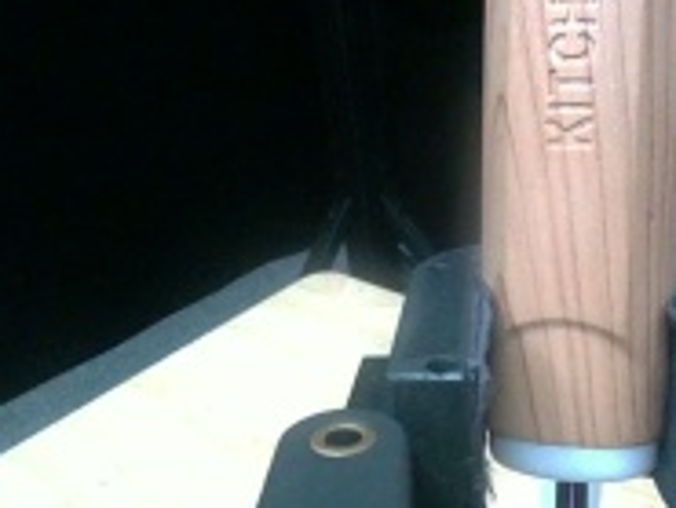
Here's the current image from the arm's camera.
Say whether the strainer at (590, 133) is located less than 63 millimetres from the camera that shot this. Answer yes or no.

No.

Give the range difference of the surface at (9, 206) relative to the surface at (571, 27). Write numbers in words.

One thousand two hundred ninety millimetres.

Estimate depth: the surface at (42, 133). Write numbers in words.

One thousand three hundred sixty millimetres.

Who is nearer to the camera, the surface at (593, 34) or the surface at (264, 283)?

The surface at (593, 34).

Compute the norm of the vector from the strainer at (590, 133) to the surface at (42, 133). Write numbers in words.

One thousand three hundred seventy-five millimetres.

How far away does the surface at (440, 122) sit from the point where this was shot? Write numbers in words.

One thousand six hundred sixty-seven millimetres.

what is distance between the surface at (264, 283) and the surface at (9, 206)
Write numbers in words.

Five hundred thirty-six millimetres.

